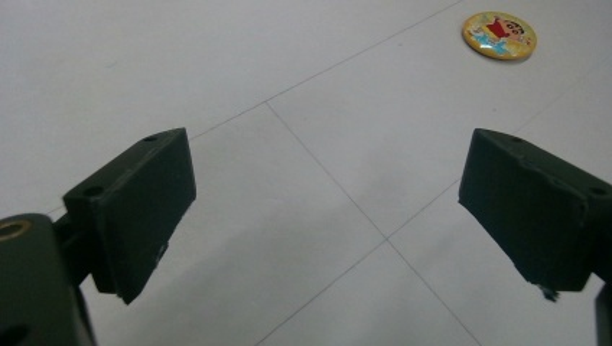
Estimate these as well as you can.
Operator: I'm trying to figure out how much farther back point 426,52 is than point 374,297. Any idea?
(A) 0.070 m
(B) 0.102 m
Robot: (A) 0.070 m
Operator: Find the distance between point 220,35 and the camera.
(A) 0.191 m
(B) 0.107 m
(C) 0.343 m
Robot: (A) 0.191 m
Operator: So is the badge at 500,35 further from the camera than 0.4 m, would you say?
(A) Yes
(B) No
Robot: (B) No
Operator: So how far away from us is point 365,159 in this picture?
(A) 0.217 m
(B) 0.106 m
(C) 0.152 m
Robot: (C) 0.152 m
Operator: point 335,58 vs point 394,228, which is further away
(A) point 394,228
(B) point 335,58
Robot: (B) point 335,58
